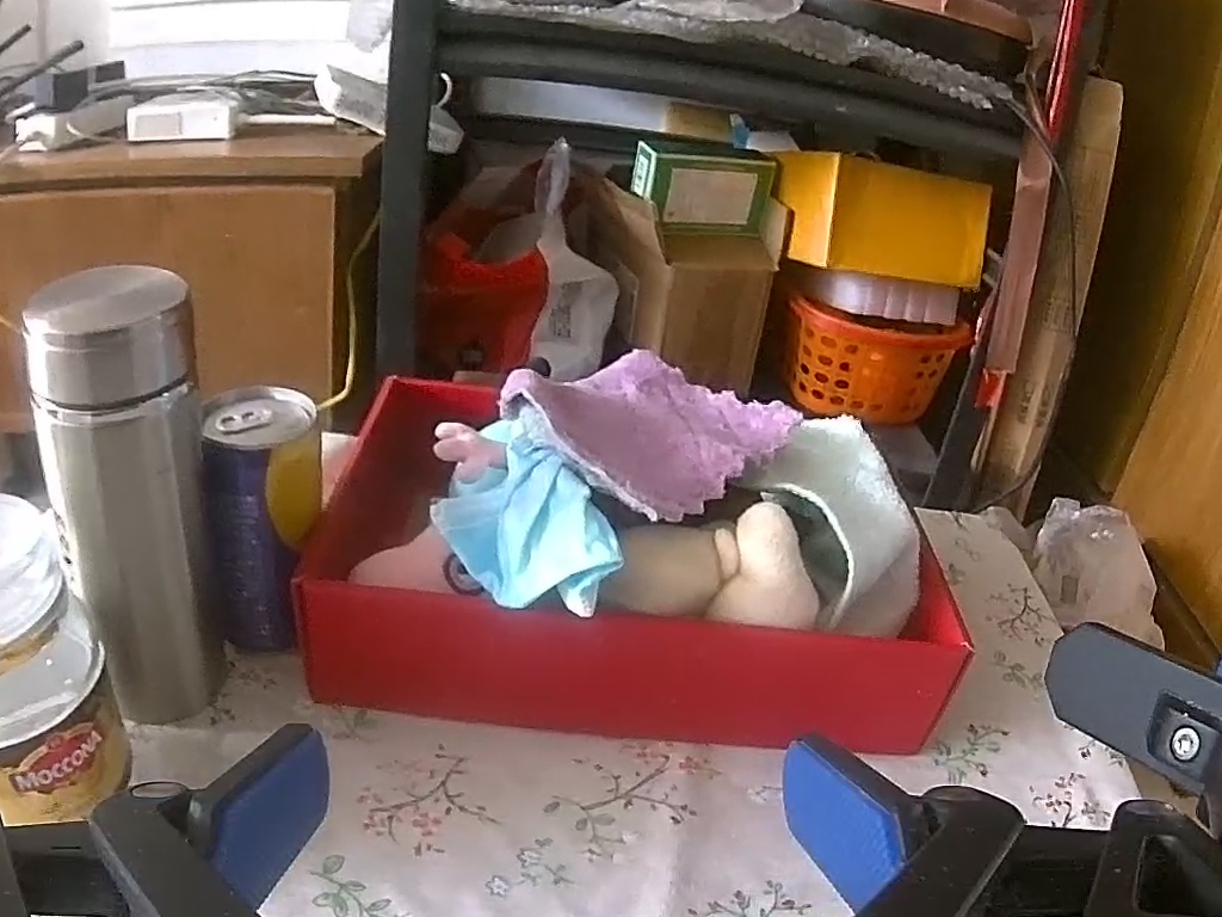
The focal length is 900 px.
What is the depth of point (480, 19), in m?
0.599
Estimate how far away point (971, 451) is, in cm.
82.4
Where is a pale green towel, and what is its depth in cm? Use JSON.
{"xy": [857, 499], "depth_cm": 38.8}
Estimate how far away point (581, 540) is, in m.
0.323
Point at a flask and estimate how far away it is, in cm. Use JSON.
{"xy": [123, 475], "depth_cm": 28.6}
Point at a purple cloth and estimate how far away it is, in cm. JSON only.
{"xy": [660, 434], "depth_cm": 37.8}
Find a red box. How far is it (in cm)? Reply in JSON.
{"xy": [624, 679], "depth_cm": 36.0}
